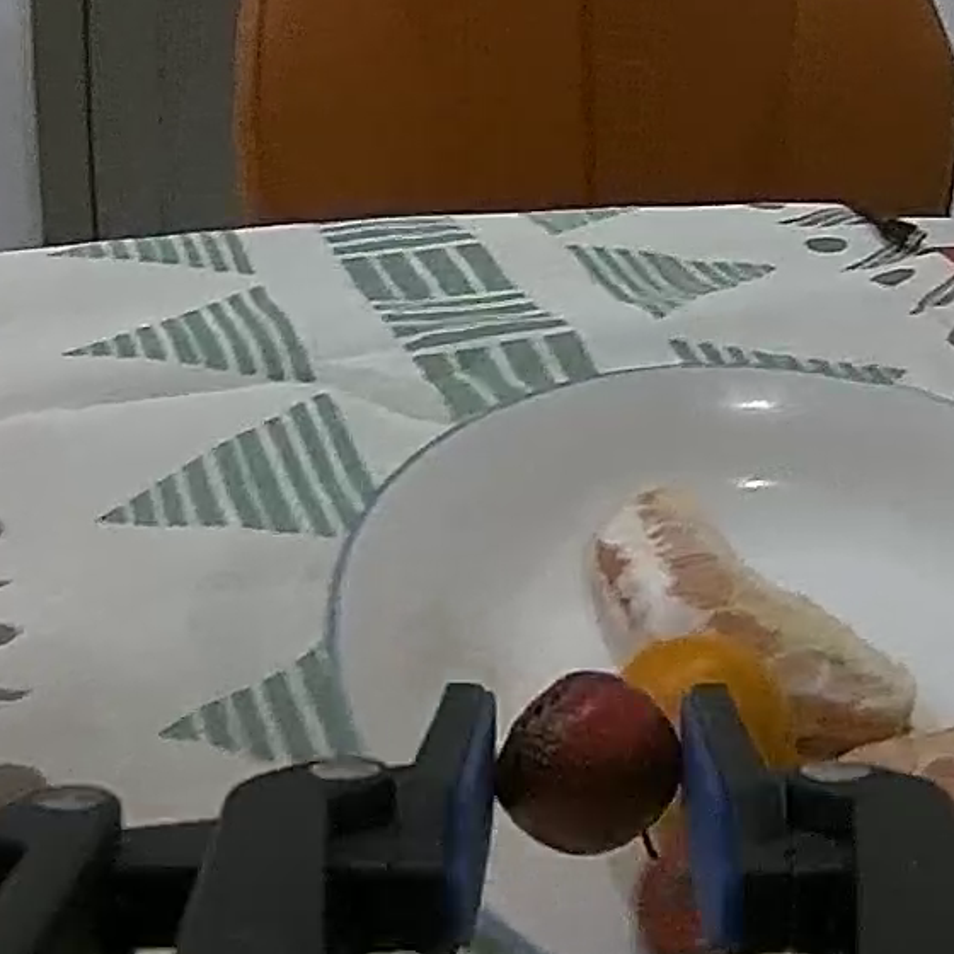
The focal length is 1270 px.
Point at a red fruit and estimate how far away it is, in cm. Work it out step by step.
Position in the image: (591, 755)
Endpoints: (524, 829), (652, 701)
Apparent span = sqrt((652 - 524)^2 + (829 - 701)^2) = 181 px
Real span: about 2.0 cm
Distance = focal length * real span / apparent span = 1270 * 2.0 / 181 = 14.0 cm
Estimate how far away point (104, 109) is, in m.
1.511
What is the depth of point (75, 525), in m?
0.298
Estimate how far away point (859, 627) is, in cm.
29.5
